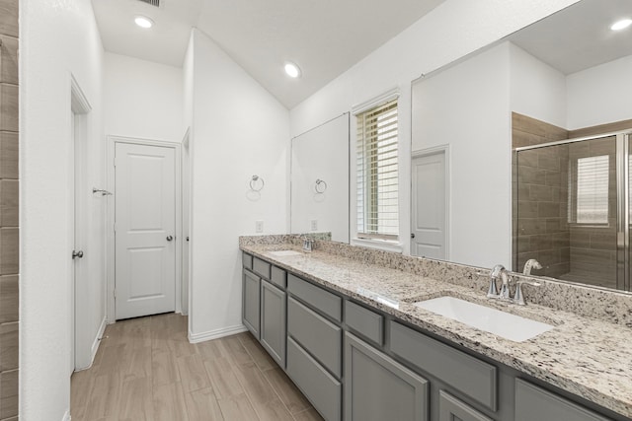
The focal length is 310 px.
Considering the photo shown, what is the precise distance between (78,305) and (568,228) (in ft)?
10.5

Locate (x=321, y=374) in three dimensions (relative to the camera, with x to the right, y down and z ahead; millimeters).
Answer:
(31, 926, 1764)

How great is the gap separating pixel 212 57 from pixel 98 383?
2888 millimetres

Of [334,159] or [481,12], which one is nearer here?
[481,12]

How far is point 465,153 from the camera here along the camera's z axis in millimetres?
1624

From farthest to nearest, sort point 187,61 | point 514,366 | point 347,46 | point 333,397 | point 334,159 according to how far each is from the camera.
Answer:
point 187,61
point 334,159
point 347,46
point 333,397
point 514,366

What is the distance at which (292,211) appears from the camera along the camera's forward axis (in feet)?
11.1

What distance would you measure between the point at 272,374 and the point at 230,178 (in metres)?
1.81

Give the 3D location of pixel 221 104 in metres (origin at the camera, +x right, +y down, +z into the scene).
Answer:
(-0.92, -1.05, 3.06)

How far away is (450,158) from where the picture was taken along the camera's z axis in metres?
1.71

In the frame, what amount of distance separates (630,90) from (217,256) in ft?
9.76

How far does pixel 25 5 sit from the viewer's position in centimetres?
123

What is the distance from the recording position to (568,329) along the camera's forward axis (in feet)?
3.40

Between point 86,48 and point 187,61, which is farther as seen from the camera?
point 187,61

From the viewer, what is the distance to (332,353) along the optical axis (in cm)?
167

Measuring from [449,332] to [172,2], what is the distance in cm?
309

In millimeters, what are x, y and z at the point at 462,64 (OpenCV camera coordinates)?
(778, -776, 1656)

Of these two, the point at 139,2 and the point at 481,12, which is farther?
the point at 139,2

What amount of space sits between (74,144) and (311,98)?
6.79ft

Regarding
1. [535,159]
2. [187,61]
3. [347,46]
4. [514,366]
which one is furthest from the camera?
[187,61]

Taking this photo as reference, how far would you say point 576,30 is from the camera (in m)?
1.26

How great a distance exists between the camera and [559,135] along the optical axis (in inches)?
50.8

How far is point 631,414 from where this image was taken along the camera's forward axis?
62 centimetres
